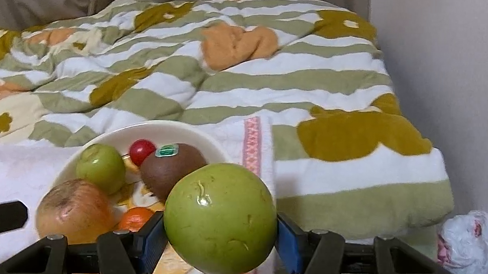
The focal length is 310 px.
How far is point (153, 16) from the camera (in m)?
1.071
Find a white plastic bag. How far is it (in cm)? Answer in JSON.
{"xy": [468, 239], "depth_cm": 43.4}
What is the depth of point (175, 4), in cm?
117.6
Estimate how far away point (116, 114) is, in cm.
62.9
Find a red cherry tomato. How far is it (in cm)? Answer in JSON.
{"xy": [140, 149], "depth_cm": 31.0}
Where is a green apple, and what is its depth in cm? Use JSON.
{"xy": [219, 212], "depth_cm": 11.6}
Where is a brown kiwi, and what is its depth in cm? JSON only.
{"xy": [172, 162], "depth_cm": 27.1}
